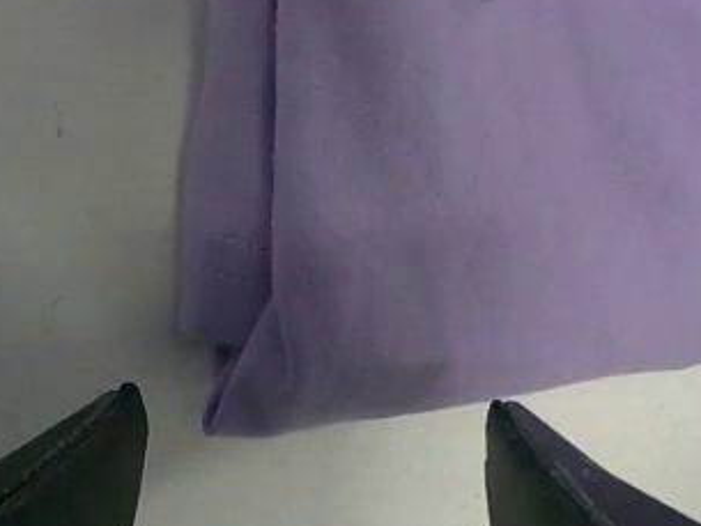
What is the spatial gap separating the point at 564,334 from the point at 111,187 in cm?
10.0

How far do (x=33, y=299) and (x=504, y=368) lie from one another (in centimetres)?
9.5

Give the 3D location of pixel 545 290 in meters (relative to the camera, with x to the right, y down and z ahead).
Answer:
(0.041, 0.006, 0.187)

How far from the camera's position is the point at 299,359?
0.16 metres

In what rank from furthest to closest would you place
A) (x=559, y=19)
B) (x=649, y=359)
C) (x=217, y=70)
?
(x=649, y=359), (x=559, y=19), (x=217, y=70)

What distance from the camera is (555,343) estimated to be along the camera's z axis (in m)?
0.19

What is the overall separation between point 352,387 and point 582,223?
61mm

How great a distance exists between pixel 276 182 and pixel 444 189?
3.3 centimetres

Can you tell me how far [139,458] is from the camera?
0.15m

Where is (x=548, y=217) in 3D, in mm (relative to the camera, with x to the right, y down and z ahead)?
(40, -9, 181)

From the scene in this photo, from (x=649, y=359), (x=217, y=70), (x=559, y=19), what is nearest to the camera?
(x=217, y=70)

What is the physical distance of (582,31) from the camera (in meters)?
0.18

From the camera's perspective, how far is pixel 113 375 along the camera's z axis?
161 millimetres

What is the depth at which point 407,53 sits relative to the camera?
6.09 inches

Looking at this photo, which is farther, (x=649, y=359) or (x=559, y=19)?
(x=649, y=359)

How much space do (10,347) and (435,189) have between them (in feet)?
0.26

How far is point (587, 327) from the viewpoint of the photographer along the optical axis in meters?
0.20

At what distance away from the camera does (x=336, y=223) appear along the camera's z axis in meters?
0.16

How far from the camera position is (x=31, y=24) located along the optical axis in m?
0.14

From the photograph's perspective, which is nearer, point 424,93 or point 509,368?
point 424,93

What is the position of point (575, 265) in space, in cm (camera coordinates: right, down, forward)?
(4.7, 0.1, 19.0)

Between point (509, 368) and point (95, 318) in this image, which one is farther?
point (509, 368)
